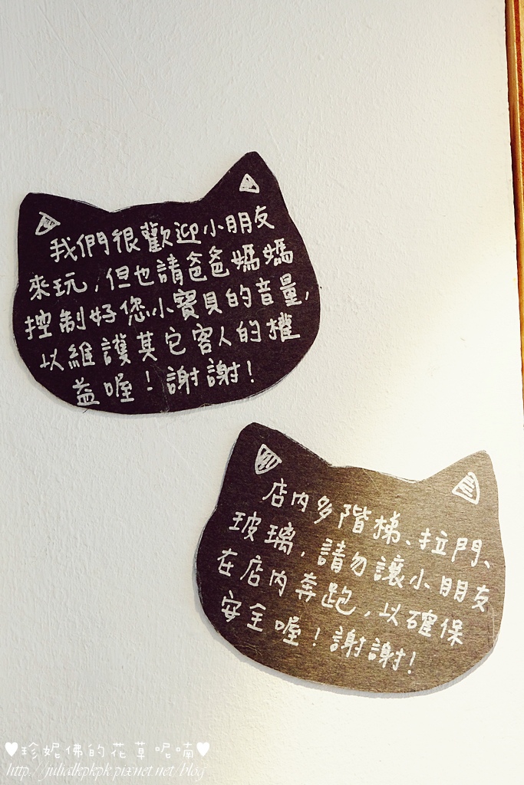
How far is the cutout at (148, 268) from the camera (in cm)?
77.1
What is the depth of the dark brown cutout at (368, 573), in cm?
75.1
